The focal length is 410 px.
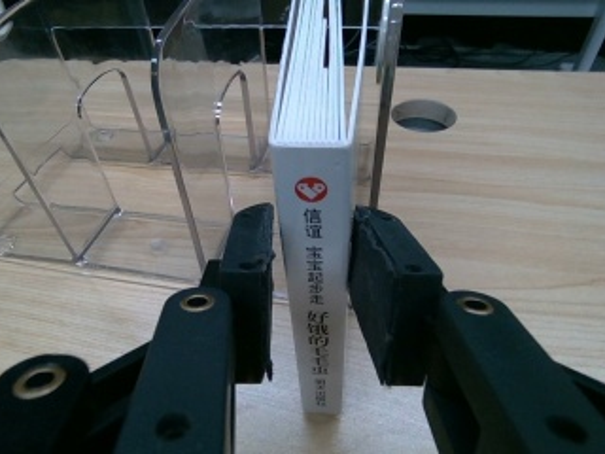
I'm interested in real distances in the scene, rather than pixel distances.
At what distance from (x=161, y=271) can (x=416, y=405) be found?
146 millimetres

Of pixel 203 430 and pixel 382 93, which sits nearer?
pixel 203 430

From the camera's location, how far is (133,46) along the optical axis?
25.4 cm

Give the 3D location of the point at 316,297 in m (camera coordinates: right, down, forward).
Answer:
(0.003, 0.018, 0.106)

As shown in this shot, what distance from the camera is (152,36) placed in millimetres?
270

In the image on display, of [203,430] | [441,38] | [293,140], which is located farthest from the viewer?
[441,38]

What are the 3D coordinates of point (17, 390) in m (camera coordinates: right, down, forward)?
(-0.038, 0.022, 0.052)

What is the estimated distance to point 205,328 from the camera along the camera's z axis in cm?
6.5

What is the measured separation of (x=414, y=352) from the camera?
0.262 feet

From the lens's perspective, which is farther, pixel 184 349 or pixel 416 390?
pixel 416 390

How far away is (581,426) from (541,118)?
1.069 feet

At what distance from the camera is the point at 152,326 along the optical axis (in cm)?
20.4

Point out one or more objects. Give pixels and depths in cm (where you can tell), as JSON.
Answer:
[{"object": "white book", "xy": [312, 150], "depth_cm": 7.7}, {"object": "clear acrylic rack", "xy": [69, 142]}]

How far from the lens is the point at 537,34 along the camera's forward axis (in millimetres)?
1776

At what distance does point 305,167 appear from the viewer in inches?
3.14

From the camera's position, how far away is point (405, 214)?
0.253 m

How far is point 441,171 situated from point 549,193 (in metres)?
0.064

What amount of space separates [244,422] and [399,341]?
11.8 centimetres
